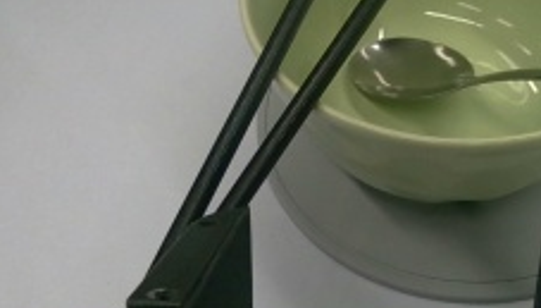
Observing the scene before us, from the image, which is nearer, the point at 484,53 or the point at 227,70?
the point at 484,53

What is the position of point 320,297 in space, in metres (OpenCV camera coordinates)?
(0.017, 0.048, 0.169)

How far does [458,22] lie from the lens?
0.198 meters

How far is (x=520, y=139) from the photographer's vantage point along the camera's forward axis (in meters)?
0.107

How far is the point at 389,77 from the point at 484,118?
3.8 cm

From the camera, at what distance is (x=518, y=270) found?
156 mm

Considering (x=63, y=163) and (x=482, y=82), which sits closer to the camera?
(x=482, y=82)

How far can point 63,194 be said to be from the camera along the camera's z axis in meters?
0.213

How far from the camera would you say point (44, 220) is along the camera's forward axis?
20.8 cm

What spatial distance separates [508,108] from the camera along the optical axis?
181 millimetres

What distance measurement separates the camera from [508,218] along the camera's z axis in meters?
0.165

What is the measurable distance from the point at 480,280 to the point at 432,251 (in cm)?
1.8

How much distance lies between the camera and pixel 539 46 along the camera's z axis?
183 mm

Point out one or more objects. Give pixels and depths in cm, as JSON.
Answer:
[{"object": "spoon", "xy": [413, 68], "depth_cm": 19.0}]

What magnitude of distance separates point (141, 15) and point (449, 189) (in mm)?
185

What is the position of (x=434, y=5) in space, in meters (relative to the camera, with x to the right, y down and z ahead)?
(0.064, -0.057, 0.200)

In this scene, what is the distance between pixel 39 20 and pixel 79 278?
0.146 meters

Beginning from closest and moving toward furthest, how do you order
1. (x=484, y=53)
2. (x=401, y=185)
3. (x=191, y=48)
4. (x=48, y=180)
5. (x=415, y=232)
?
1. (x=401, y=185)
2. (x=415, y=232)
3. (x=484, y=53)
4. (x=48, y=180)
5. (x=191, y=48)
